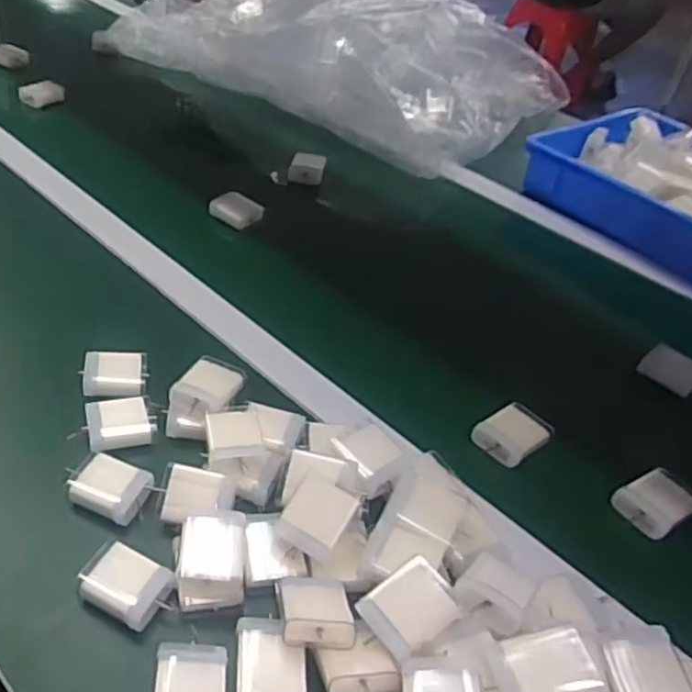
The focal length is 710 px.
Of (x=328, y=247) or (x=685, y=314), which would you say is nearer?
(x=685, y=314)

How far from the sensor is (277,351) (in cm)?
63.2

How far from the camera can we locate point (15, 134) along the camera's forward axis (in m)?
0.903

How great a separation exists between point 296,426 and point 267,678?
7.85 inches

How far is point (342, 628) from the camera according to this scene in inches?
16.10

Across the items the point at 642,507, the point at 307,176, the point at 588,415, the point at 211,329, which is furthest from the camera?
the point at 307,176

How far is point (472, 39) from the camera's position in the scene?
1.153 meters

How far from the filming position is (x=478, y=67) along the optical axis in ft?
3.779

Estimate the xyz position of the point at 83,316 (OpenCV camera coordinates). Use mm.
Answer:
(-266, -30, 689)

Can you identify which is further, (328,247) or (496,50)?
(496,50)

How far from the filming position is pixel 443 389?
2.122 ft

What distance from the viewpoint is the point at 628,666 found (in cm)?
45.0

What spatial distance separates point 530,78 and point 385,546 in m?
0.945

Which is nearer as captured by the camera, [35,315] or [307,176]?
[35,315]

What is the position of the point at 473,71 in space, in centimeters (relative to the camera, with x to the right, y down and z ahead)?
(18.1, -41.1, 113.5)

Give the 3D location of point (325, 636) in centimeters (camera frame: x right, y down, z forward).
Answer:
(-1.4, 16.8, 40.7)

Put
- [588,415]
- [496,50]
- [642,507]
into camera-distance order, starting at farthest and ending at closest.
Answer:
[496,50] → [588,415] → [642,507]

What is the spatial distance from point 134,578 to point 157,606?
0.074 ft

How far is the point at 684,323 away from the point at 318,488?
0.522 metres

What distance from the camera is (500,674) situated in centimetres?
39.5

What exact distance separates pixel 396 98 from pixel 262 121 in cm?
22.4

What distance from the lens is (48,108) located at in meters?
0.989

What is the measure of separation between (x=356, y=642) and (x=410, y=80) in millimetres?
835
